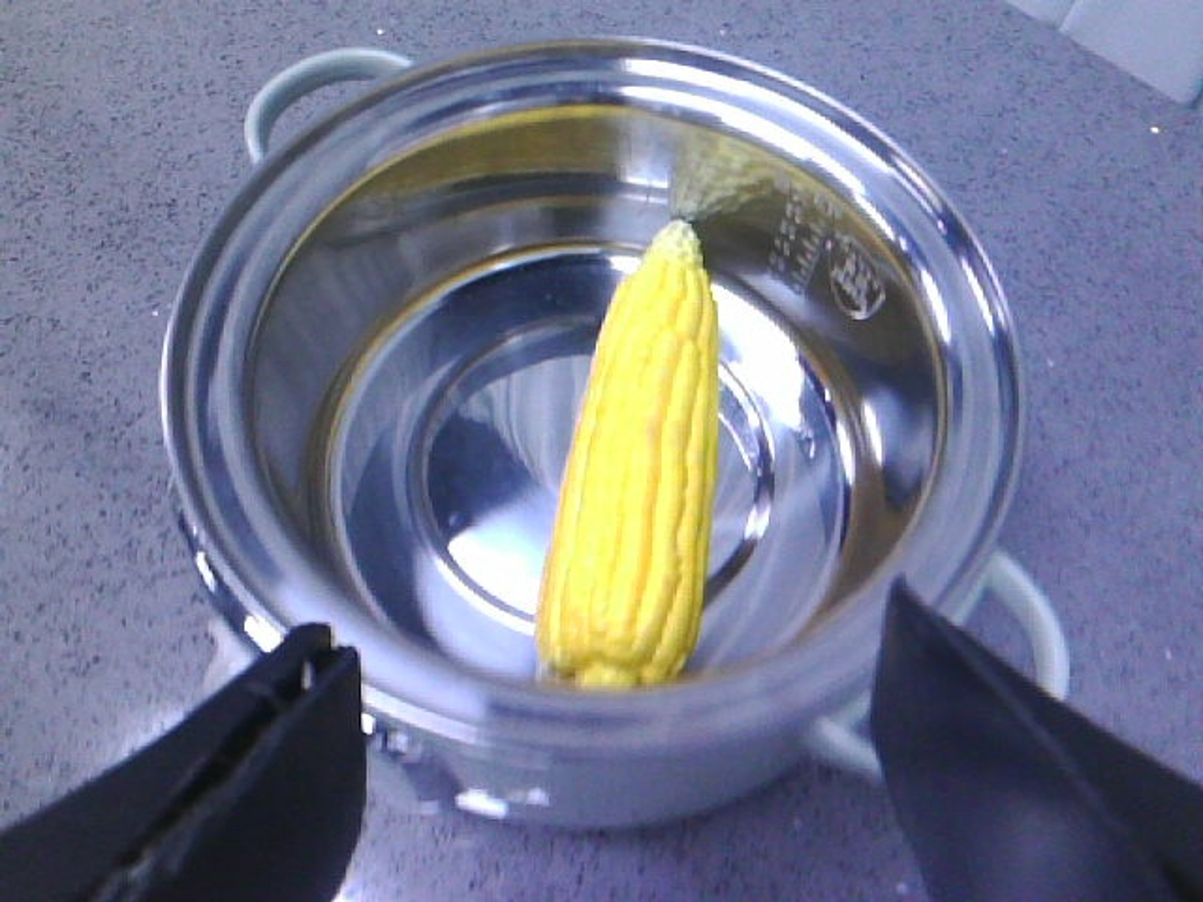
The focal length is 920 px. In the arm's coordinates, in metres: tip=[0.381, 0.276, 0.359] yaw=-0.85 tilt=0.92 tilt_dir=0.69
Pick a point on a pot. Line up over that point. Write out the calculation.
Pot: at (390, 309)
Going straight down, the gripper lands at: (593, 895)
Error right in the picture ≈ -0.073 m
Error up in the picture ≈ 0.182 m
Picture right, in the arm's axes = (cos(yaw), sin(yaw)) = (cos(-0.85), sin(-0.85)) = (0.660, -0.751)
Picture up, in the arm's axes = (-sin(yaw), cos(yaw)) = (0.751, 0.660)
Move = error right · picture right + error up · picture up = -0.073 · (0.660, -0.751) + 0.182 · (0.751, 0.660) = (0.089, 0.175) m
New position = tip + move = (0.381, 0.276) + (0.089, 0.175) = (0.470, 0.451) m
Distance to move = √(0.089² + 0.175²) = 0.196 m
Already lined up (within 0.02 m)? 0.196 ≥ 0.02, so no
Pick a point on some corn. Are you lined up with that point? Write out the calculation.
Corn: at (624, 572)
Going straight down, the gripper lands at: (593, 895)
Error right in the picture ≈ 0.008 m
Error up in the picture ≈ 0.071 m
Picture right, in the arm's axes = (cos(yaw), sin(yaw)) = (cos(-0.85), sin(-0.85)) = (0.660, -0.751)
Picture up, in the arm's axes = (-sin(yaw), cos(yaw)) = (0.751, 0.660)
Move = error right · picture right + error up · picture up = 0.008 · (0.660, -0.751) + 0.071 · (0.751, 0.660) = (0.059, 0.041) m
New position = tip + move = (0.381, 0.276) + (0.059, 0.041) = (0.440, 0.317) m
Distance to move = √(0.059² + 0.041²) = 0.072 m
Lined up (within 0.02 m)? 0.072 ≥ 0.02, so no
